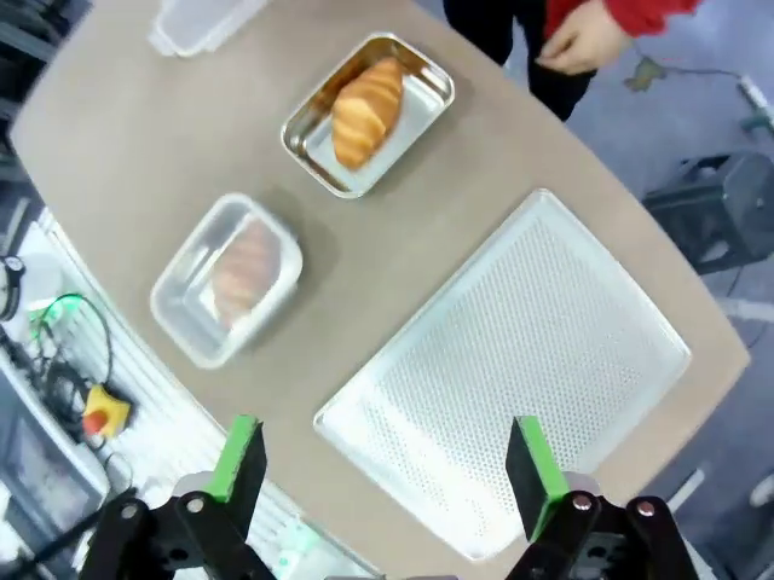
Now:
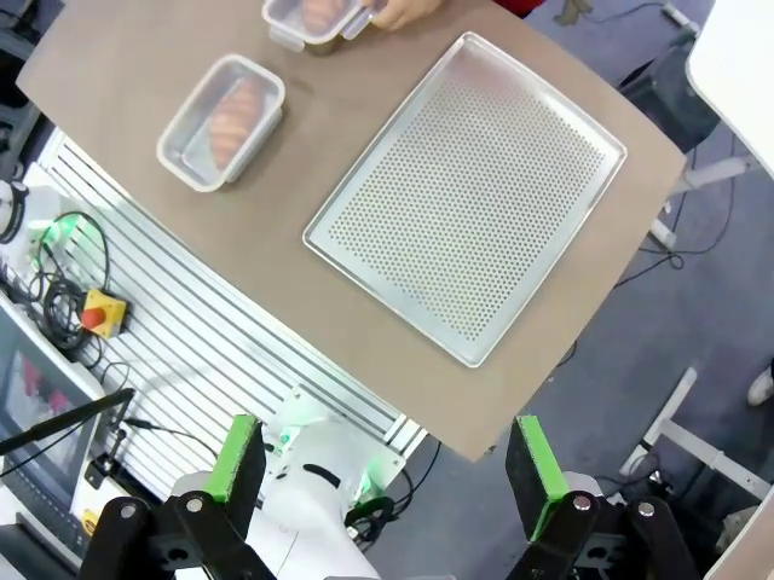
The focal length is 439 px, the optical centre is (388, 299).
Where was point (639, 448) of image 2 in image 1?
hidden
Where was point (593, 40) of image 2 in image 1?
[662, 112]
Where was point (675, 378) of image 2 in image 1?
[682, 479]
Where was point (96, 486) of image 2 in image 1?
hidden
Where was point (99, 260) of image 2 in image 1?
[102, 350]
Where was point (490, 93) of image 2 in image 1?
[553, 278]
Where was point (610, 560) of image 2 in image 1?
on the gripper
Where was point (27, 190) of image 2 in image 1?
[23, 268]
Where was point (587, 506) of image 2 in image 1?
on the gripper
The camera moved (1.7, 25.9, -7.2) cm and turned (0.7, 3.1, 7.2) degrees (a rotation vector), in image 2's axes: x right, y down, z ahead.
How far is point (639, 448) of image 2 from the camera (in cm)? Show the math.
Match in image 1: hidden, so can't triangulate
Estimated depth: about 148.0 cm
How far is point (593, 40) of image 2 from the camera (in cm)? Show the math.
Match in image 1: (662, 112)
Lens distortion: too large to triangulate
Estimated depth: about 141.2 cm
